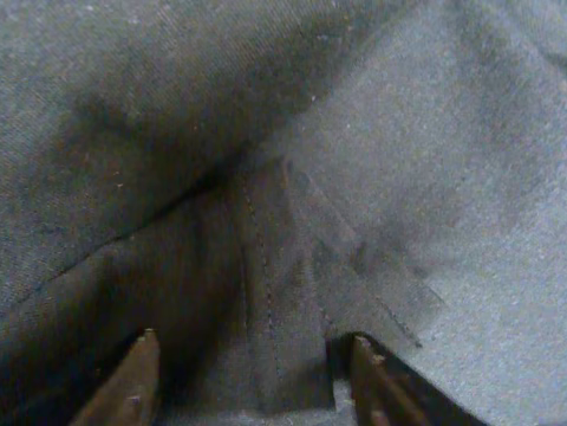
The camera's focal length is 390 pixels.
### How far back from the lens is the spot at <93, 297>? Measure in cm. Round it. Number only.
9

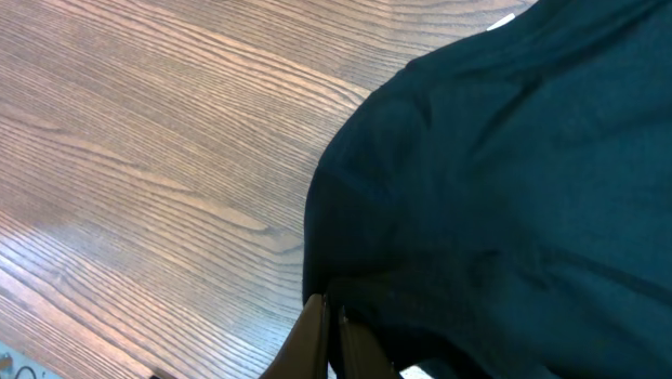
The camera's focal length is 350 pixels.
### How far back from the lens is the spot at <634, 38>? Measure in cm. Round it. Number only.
29

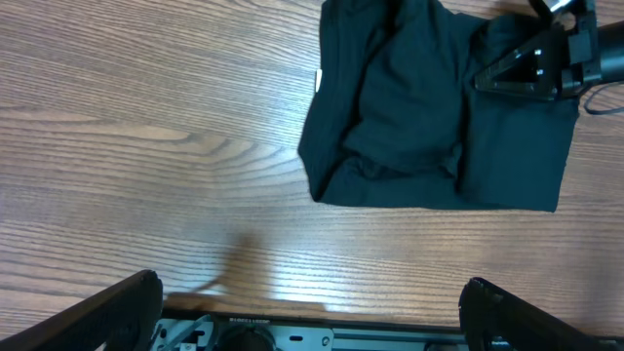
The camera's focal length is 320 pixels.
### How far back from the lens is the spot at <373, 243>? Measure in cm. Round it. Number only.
40

